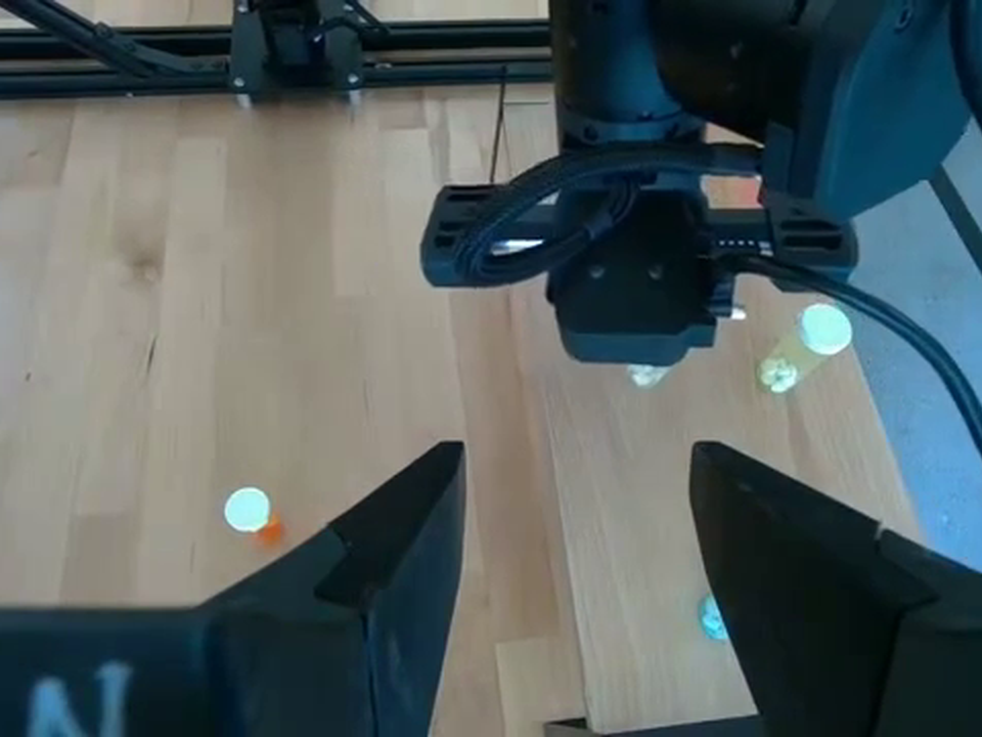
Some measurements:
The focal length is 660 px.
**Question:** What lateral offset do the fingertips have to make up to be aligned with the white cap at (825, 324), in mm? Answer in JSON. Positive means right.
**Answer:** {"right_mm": 153}

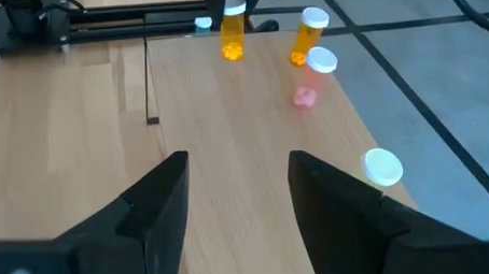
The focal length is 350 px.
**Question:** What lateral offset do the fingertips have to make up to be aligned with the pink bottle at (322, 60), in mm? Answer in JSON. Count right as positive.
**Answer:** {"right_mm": 88}

